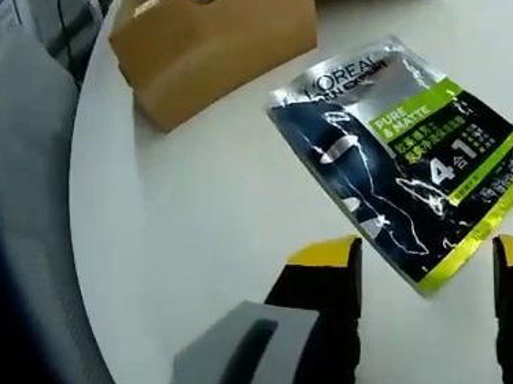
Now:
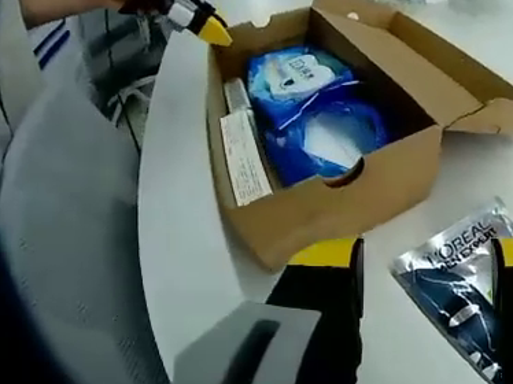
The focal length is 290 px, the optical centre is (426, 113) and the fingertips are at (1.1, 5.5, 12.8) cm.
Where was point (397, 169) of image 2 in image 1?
out of view
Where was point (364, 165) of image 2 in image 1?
out of view
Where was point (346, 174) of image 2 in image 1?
out of view
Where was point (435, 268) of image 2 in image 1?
[312, 101]
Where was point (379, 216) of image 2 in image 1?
[258, 56]
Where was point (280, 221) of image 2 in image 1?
[153, 47]
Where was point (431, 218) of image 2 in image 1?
[315, 60]
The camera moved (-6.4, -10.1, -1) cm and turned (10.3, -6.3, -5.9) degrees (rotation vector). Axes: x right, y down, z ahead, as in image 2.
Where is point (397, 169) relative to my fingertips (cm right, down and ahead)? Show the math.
In image 1: out of view, so can't triangulate
Estimated depth ≈ 19.6 cm
Right of the camera = (x - centre x) × depth / focal length = (397 - 426) × 19.6 / 290 = -2.0 cm
Down from the camera = (y - centre y) × depth / focal length = (169 - 113) × 19.6 / 290 = 3.8 cm
Offset = (right, down, depth) - fingertips = (-2.0, 3.8, 19.6) - (1.1, 5.5, 12.8) = (-3.1, -1.7, 6.8) cm
Between the fingers? no
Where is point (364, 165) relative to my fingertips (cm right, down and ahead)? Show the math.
In image 1: out of view, so can't triangulate
Estimated depth ≈ 17.2 cm
Right of the camera ≈ -3.8 cm
Down from the camera ≈ 3.2 cm
Offset = (right, down, depth) - fingertips = (-3.8, 3.2, 17.2) - (1.1, 5.5, 12.8) = (-4.9, -2.3, 4.4) cm
Between the fingers? no
